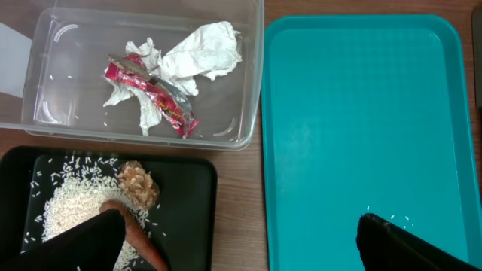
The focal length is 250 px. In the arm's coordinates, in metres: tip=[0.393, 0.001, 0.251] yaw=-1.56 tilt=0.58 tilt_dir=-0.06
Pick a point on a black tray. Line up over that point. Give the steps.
Black tray: at (184, 176)
Going straight down, the gripper lands at: (232, 182)
Offset right in the picture ≈ -0.067 m
Offset up in the picture ≈ 0.008 m
Picture right, in the arm's axes = (cos(yaw), sin(yaw)) = (cos(-1.56), sin(-1.56)) = (0.011, -1.000)
Picture up, in the arm's axes = (-sin(yaw), cos(yaw)) = (1.000, 0.011)
Move = offset right × picture right + offset up × picture up = -0.067 × (0.011, -1.000) + 0.008 × (1.000, 0.011) = (0.007, 0.067) m
Goal = tip + move = (0.393, 0.001) + (0.007, 0.067) = (0.400, 0.068) m
Length of the move = √(0.007² + 0.067²) = 0.067 m
Lined up before the move (within 0.02 m)? 0.067 ≥ 0.02, so no
